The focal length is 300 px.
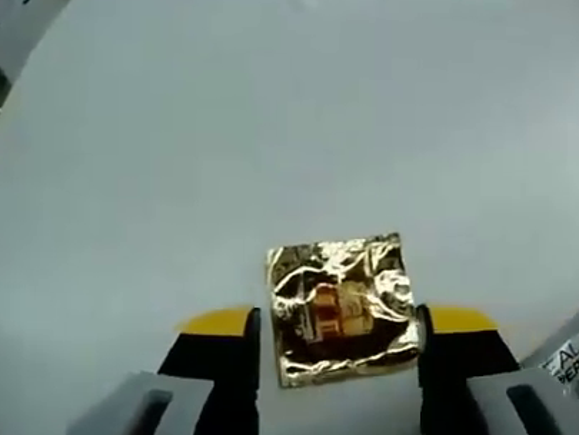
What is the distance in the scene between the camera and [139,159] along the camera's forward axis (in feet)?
0.572

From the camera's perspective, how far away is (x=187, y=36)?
0.740 ft

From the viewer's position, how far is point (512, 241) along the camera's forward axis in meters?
0.123

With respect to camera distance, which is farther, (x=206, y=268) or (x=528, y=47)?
(x=528, y=47)

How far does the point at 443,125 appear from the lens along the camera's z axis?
0.510ft

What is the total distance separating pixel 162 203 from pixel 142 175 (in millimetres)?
28

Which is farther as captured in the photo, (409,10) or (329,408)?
(409,10)

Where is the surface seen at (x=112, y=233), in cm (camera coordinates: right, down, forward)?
(-10.4, 1.3, 15.6)

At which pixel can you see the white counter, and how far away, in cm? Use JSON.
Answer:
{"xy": [315, 85], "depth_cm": 17.9}

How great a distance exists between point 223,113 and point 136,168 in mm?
66

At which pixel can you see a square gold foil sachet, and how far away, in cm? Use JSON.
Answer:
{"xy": [342, 309], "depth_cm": 12.4}

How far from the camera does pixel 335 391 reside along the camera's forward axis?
11.2 cm

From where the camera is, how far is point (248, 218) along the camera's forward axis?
0.489 feet

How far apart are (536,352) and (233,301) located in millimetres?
148

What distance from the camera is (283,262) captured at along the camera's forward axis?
136mm

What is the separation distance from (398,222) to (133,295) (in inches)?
5.47

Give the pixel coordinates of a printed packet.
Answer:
(576, 361)

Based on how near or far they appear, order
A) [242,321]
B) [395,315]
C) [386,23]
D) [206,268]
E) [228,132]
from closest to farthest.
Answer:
1. [242,321]
2. [395,315]
3. [206,268]
4. [228,132]
5. [386,23]

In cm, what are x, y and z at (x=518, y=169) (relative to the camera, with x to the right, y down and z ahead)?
(13.1, -2.4, 13.7)

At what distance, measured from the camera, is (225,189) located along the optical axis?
0.514ft
